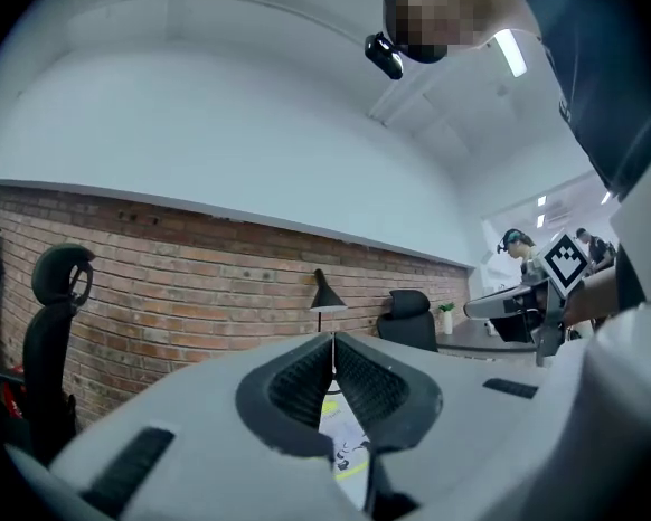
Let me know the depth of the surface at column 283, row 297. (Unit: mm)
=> 770 mm.
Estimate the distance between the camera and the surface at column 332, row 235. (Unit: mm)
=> 870 mm.
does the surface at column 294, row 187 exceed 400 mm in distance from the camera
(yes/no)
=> Yes.
